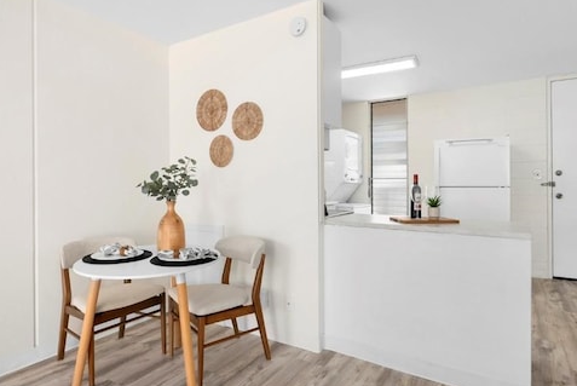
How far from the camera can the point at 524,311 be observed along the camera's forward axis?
6.25 feet

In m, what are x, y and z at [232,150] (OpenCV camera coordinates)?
(-0.46, -0.35, 2.88)

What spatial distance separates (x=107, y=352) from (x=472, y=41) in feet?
12.9

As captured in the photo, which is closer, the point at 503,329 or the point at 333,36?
the point at 503,329

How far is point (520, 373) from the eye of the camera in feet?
6.30

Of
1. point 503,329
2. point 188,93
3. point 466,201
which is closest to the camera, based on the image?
point 503,329

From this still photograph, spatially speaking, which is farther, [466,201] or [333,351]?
[466,201]

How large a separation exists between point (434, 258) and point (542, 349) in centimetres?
122

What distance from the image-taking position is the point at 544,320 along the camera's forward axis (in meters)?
3.08

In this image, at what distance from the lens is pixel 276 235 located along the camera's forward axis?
106 inches

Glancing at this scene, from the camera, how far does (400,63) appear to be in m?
3.62

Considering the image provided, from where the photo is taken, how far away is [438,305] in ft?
7.12

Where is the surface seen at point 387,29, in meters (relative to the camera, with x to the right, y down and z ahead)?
(0.82, -1.36, 2.89)

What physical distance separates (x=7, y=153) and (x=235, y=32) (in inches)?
71.6

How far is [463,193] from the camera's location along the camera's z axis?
4188 millimetres

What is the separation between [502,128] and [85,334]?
488 cm

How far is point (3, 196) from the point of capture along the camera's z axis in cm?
221

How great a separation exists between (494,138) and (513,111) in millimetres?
623

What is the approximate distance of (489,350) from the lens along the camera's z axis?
2013 mm

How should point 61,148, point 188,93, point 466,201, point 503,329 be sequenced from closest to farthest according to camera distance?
point 503,329 < point 61,148 < point 188,93 < point 466,201

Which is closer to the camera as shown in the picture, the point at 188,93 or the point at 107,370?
the point at 107,370

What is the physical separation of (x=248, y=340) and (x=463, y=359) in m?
1.48

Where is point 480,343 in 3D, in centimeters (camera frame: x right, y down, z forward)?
(110, 85, 204)
